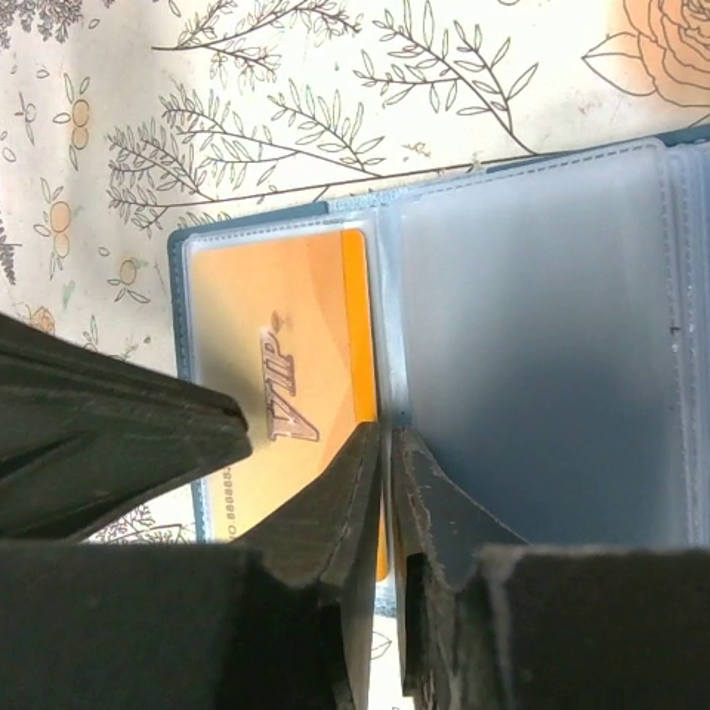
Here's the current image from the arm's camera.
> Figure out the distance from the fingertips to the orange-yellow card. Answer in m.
0.048
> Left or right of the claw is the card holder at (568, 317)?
right
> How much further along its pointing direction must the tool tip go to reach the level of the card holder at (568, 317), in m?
0.006
